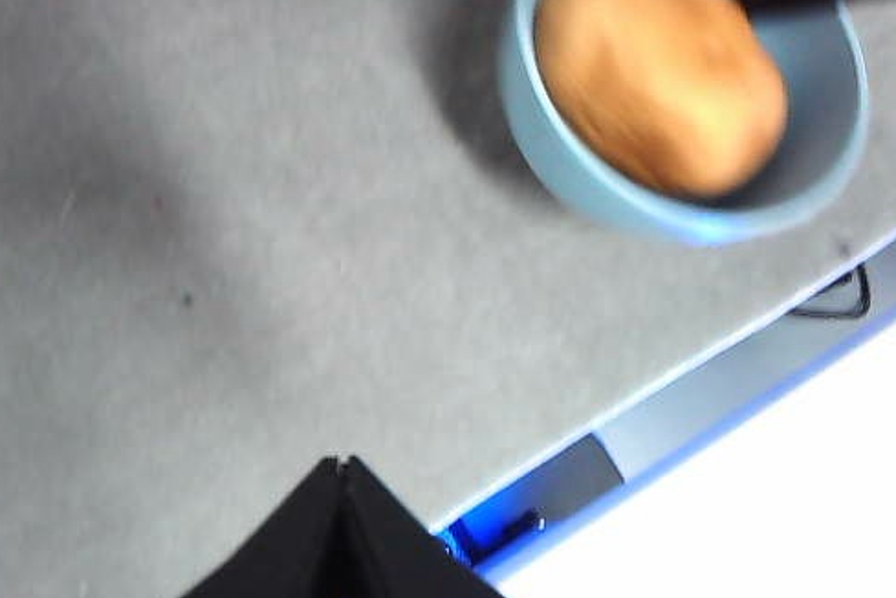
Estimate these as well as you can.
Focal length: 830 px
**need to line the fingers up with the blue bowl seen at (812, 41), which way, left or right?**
right

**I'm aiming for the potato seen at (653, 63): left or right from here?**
right

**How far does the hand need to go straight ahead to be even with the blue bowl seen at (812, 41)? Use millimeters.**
191 mm

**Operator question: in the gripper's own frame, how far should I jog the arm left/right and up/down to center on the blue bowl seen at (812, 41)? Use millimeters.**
right 158 mm, then up 59 mm

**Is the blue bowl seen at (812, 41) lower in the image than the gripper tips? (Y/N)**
N

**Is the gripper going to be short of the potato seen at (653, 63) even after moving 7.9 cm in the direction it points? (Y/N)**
Y

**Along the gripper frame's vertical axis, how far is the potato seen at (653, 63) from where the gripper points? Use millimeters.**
up 54 mm

